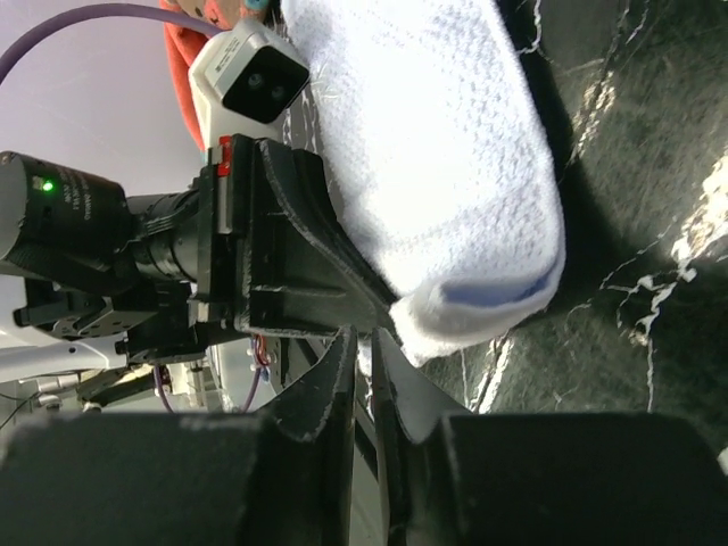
closer to camera: point <233, 110> or point <114, 29>?
point <233, 110>
Which is the more distant of point <151, 171> and point <609, 203>?
point <151, 171>
How far is point <688, 387> from where the picture was taken?
about 11.8 centimetres
Can you tell how far point <585, 87> is from the camera?
about 13.0 centimetres
Distance of point <582, 51> from the lens?
about 12.9 centimetres
Straight-line distance, point <585, 87> to point <114, 29>?
about 63.9 centimetres
